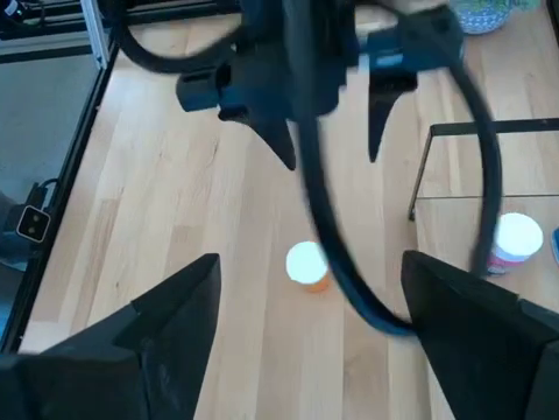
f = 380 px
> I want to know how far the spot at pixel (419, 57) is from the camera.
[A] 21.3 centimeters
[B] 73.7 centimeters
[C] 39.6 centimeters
A
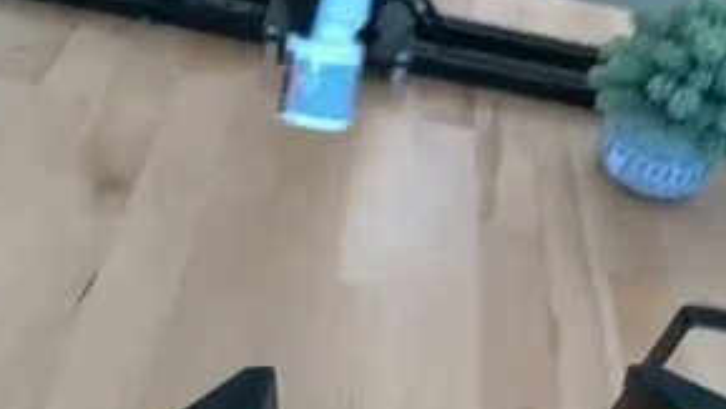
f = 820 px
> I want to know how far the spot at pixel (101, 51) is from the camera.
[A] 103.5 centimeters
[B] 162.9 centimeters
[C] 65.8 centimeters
C
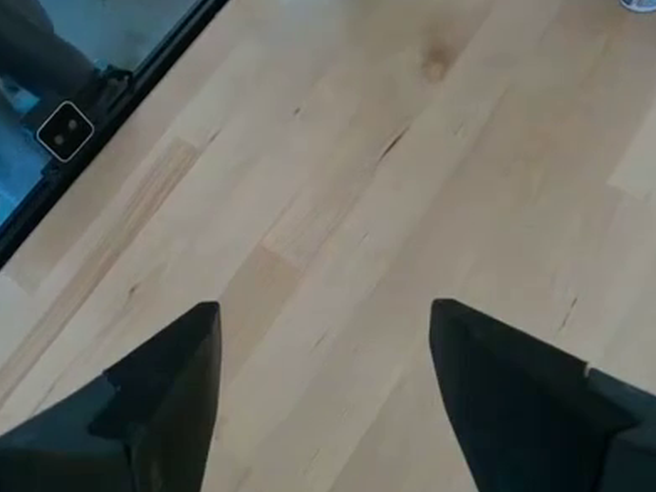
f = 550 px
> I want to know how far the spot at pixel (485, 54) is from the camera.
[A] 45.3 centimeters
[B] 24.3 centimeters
A
